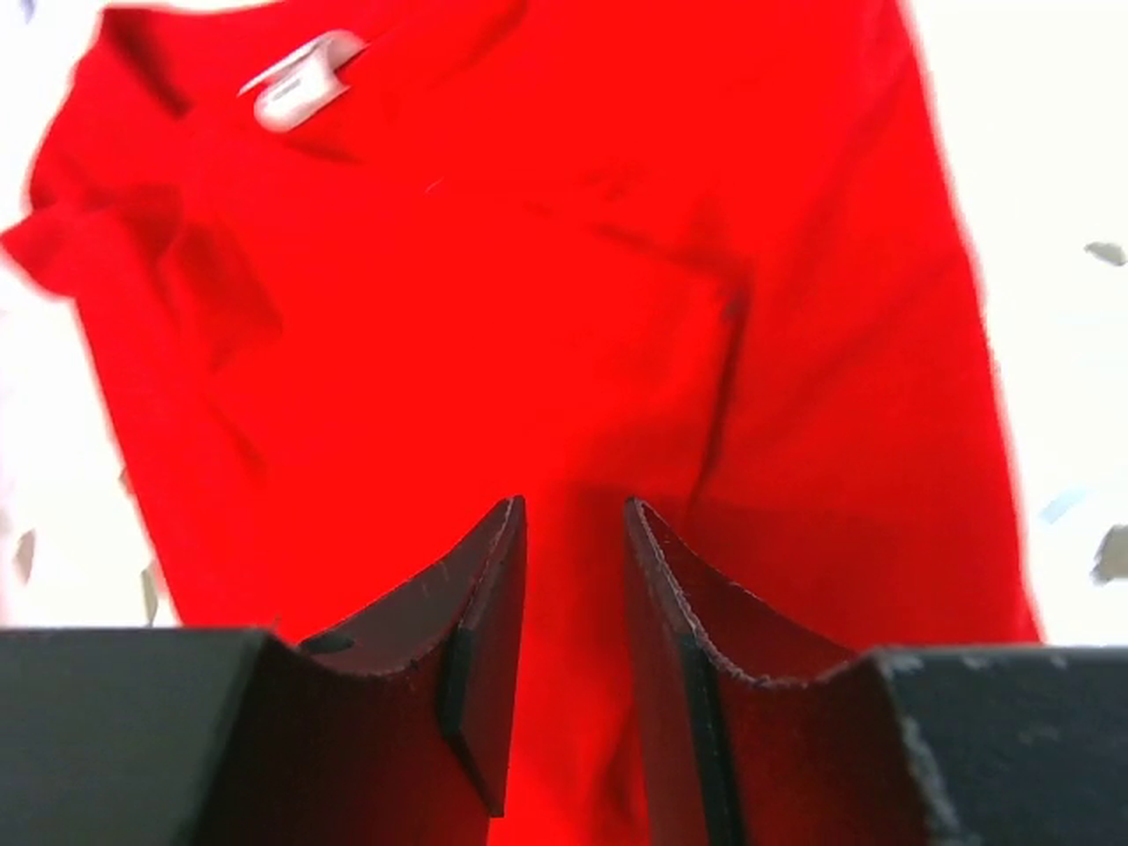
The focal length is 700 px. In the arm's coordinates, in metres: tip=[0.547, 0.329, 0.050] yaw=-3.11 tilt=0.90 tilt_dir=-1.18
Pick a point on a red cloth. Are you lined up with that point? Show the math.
Red cloth: at (593, 251)
Where the gripper would land if lowered vertically: (596, 507)
Error right in the picture ~ 0.000 m
Error up in the picture ~ 0.059 m
Picture right, in the arm's axes = (cos(yaw), sin(yaw)) = (cos(-3.11), sin(-3.11)) = (-1.000, -0.032)
Picture up, in the arm's axes = (-sin(yaw), cos(yaw)) = (0.032, -1.000)
Move = error right * picture right + error up * picture up = 0.000 * (-1.000, -0.032) + 0.059 * (0.032, -1.000) = (0.002, -0.059) m
Target = tip + move = (0.547, 0.329) + (0.002, -0.059) = (0.549, 0.270) m
Distance to move = sqrt(0.002**2 + (-0.059)**2) = 0.059 m
Lined up (within 0.02 m)? 0.059 >= 0.02, so no
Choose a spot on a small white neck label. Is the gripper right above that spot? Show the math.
Small white neck label: at (304, 83)
Where the gripper would land if lowered vertically: (596, 507)
Error right in the picture ~ -0.075 m
Error up in the picture ~ 0.105 m
Picture right, in the arm's axes = (cos(yaw), sin(yaw)) = (cos(-3.11), sin(-3.11)) = (-1.000, -0.032)
Picture up, in the arm's axes = (-sin(yaw), cos(yaw)) = (0.032, -1.000)
Move = error right * picture right + error up * picture up = -0.075 * (-1.000, -0.032) + 0.105 * (0.032, -1.000) = (0.078, -0.103) m
Target = tip + move = (0.547, 0.329) + (0.078, -0.103) = (0.625, 0.226) m
Distance to move = sqrt(0.078**2 + (-0.103)**2) = 0.129 m
Lined up (within 0.02 m)? 0.129 >= 0.02, so no
